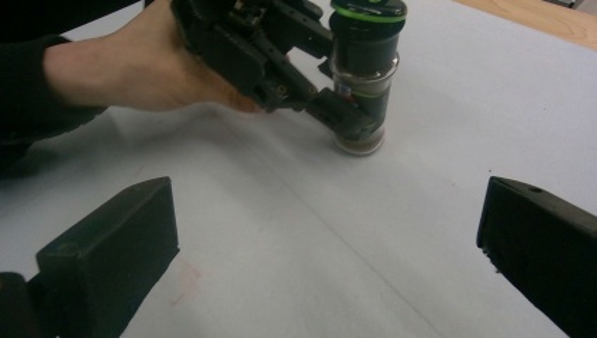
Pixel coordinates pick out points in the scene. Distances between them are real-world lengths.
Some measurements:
Between the point at column 130, row 240 and the point at column 259, row 166, the distance is 17.9 cm.
Given the point at column 562, row 127 and the point at column 130, row 240, the farther one from the lens is the point at column 562, row 127.
The point at column 494, row 280 has a depth from the camera of 18.0 cm.
Of the point at column 259, row 166 and the point at column 217, row 252, the more remote from the camera is the point at column 259, row 166.
The point at column 361, row 210 lies at roughly 21.5 cm from the camera.
From the viewpoint of this photo, the point at column 137, row 38 is 19.2 cm away.
